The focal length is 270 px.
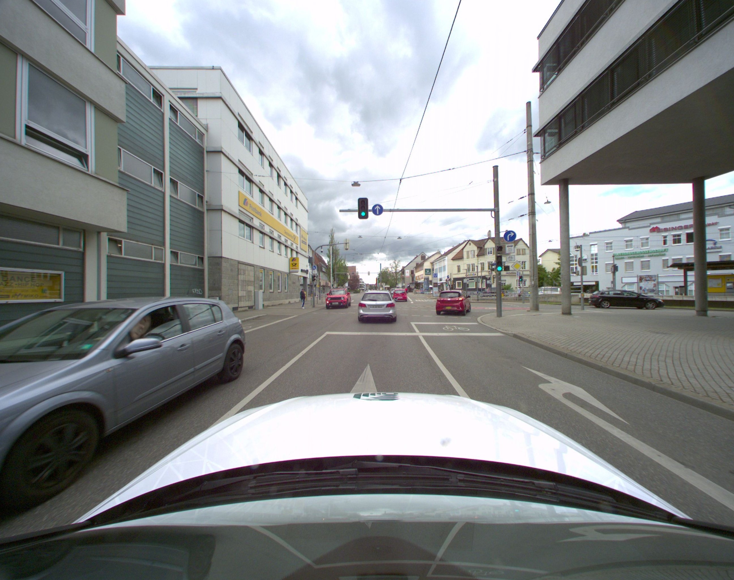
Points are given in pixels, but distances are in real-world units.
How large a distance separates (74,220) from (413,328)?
37.9ft

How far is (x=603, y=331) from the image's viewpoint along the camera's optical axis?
904 centimetres

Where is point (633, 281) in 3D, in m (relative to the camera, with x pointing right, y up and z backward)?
(38.40, 0.94, -40.36)

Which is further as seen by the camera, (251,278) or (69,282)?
(251,278)

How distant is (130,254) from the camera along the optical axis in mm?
11386

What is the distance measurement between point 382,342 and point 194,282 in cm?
1303

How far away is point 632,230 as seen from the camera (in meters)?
40.4

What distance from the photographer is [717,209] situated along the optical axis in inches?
1454

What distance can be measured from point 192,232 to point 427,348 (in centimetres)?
1490

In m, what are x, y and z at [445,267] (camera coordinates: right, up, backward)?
(20.12, 5.77, -75.52)

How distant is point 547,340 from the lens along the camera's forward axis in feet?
25.0

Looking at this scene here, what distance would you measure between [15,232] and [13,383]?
937 centimetres

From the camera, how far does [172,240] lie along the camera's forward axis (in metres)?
14.0

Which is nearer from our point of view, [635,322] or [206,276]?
[635,322]

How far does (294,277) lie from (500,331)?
27.5 metres

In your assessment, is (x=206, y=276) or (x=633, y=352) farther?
(x=206, y=276)

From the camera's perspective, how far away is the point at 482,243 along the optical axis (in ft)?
209

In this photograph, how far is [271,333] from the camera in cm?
977

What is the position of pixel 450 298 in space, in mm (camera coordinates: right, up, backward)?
(4500, -600, -15766)

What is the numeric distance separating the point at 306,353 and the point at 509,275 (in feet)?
200

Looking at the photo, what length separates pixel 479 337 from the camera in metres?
8.94

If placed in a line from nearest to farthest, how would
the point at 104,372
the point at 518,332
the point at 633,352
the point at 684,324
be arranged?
the point at 104,372 < the point at 633,352 < the point at 518,332 < the point at 684,324

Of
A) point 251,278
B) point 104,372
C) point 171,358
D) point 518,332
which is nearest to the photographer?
point 104,372
